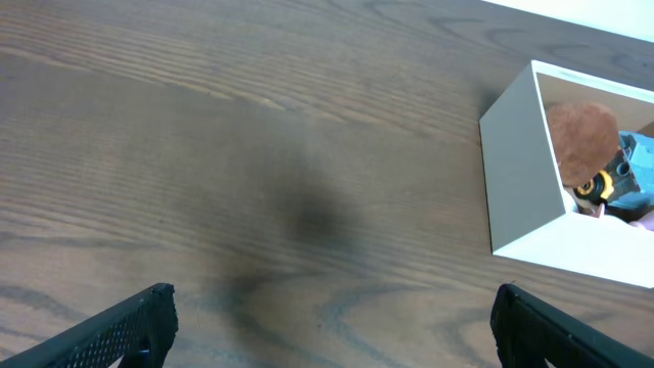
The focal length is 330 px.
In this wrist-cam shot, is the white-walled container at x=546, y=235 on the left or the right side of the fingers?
right

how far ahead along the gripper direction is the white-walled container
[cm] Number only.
16.8

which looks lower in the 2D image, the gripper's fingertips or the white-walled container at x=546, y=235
the gripper's fingertips

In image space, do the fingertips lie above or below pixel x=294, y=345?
above

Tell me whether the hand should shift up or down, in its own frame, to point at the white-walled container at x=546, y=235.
down

